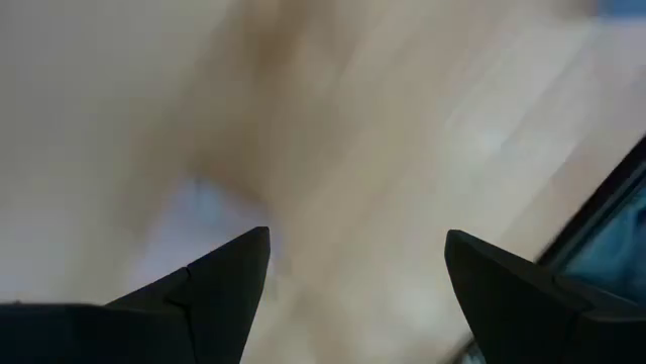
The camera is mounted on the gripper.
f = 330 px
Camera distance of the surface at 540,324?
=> 65 mm.
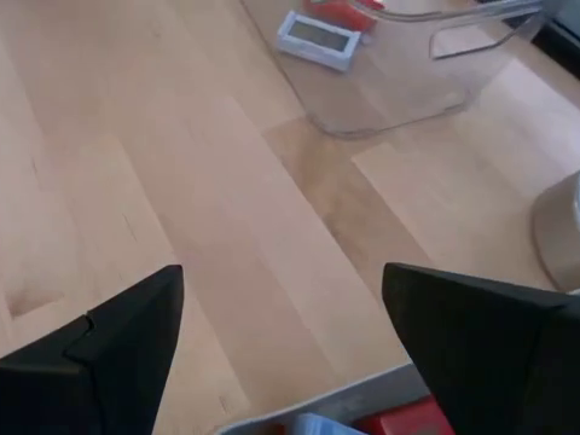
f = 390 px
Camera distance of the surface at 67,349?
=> 58 mm.
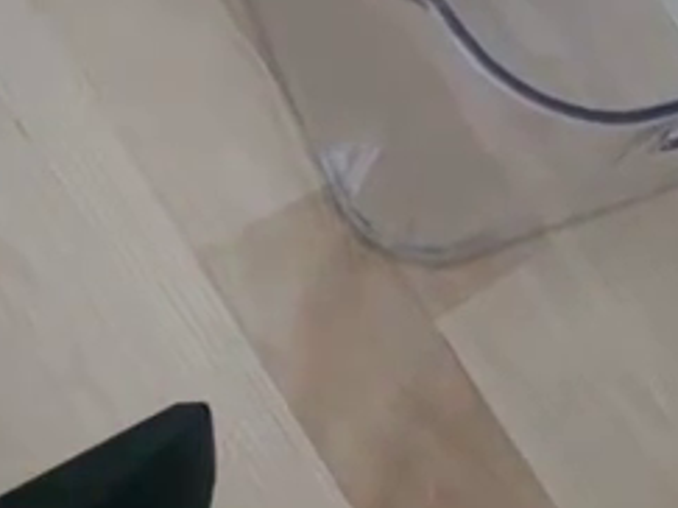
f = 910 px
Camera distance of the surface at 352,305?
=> 250 mm.
